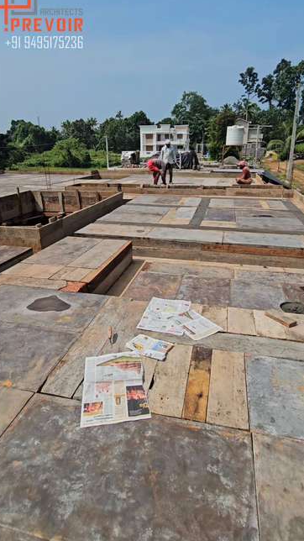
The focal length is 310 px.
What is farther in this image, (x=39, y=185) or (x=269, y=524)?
(x=39, y=185)

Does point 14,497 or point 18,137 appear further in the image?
point 18,137

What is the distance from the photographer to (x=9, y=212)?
53.4ft

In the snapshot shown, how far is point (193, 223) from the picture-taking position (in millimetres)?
11018

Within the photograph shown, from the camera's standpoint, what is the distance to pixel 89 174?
3057 centimetres

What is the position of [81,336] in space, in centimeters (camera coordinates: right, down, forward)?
(-96, 88, 419)

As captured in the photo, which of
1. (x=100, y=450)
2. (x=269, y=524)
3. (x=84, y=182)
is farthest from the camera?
(x=84, y=182)

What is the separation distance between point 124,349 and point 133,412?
3.28 feet

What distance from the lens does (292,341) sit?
4142 millimetres

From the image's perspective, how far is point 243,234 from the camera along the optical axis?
9.57m

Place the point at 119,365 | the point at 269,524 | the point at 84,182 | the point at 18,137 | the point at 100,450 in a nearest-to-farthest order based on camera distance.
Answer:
the point at 269,524 → the point at 100,450 → the point at 119,365 → the point at 84,182 → the point at 18,137

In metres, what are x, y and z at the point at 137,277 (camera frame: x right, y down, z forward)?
(-0.37, 0.17, 7.68)

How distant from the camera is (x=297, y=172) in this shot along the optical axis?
3141cm

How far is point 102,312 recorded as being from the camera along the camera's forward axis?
15.6ft

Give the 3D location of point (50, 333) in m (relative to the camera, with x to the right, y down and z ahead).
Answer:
(-1.38, 0.86, 4.25)

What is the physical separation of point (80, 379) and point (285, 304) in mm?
4118

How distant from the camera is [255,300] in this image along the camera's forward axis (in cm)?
600

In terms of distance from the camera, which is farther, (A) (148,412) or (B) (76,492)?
(A) (148,412)

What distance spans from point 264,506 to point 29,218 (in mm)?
17814

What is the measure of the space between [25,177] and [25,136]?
4496 centimetres

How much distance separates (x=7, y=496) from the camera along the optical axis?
2.36 m

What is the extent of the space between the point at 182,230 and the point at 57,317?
633 cm

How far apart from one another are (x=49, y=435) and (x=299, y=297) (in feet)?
16.8
